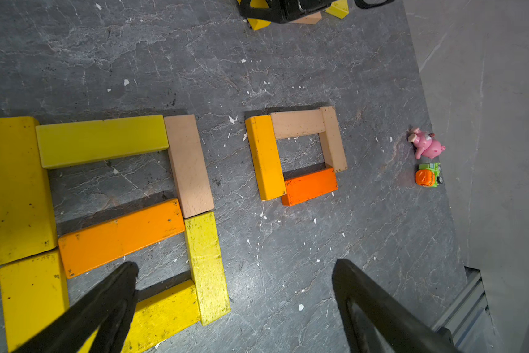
### Do you think the yellow bar located at x=207, y=269 or the yellow block located at x=77, y=143 is closer to the camera?
It looks like the yellow block is nearer.

### What would you say the width of the yellow bar located at x=207, y=269 is, in cm?
3.0 cm or so.

### How wide does the yellow block located at x=77, y=143 measure, in cm?
About 3.0 cm, judging by the image.

### What's the range from the camera to the orange block located at x=100, y=243, in cm?
Estimated at 15.7 cm.

